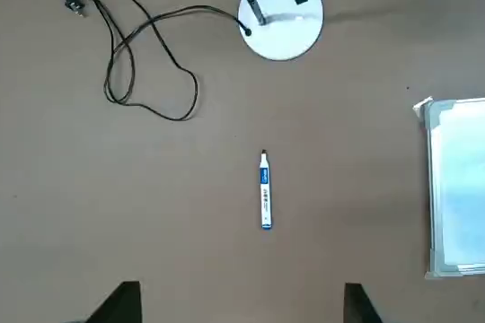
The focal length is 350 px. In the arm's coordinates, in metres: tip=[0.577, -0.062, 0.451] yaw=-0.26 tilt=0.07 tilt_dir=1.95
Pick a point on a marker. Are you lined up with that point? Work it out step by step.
Marker: pixel (264, 165)
Where the gripper would land: (272, 185)
Error right in the image ≈ -0.013 m
Error up in the image ≈ 0.035 m
Image right, in the arm's axes = (cos(yaw), sin(yaw)) = (cos(-0.26), sin(-0.26)) = (0.966, -0.257)
Image up, in the arm's axes = (-sin(yaw), cos(yaw)) = (0.257, 0.966)
Move = error right · image right + error up · image up = -0.013 · (0.966, -0.257) + 0.035 · (0.257, 0.966) = (-0.004, 0.037) m
New position = tip + move = (0.577, -0.062) + (-0.004, 0.037) = (0.573, -0.025) m
Length of the move = √((-0.004)² + 0.037²) = 0.037 m
Lined up (within 0.02 m)? 0.037 ≥ 0.02, so no
